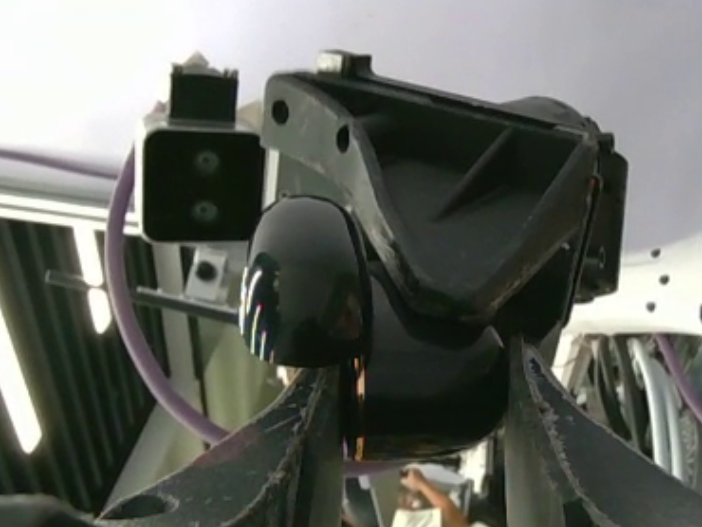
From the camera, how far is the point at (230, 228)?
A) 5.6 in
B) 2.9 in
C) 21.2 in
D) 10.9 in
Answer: D
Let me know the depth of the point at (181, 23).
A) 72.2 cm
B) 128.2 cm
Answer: A
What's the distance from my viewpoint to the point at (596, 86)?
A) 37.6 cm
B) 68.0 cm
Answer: B
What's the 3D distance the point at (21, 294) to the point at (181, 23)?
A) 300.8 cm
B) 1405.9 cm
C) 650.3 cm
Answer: A
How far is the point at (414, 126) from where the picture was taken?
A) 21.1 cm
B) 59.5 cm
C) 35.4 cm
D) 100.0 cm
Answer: A
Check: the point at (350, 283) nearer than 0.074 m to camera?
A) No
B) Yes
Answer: A
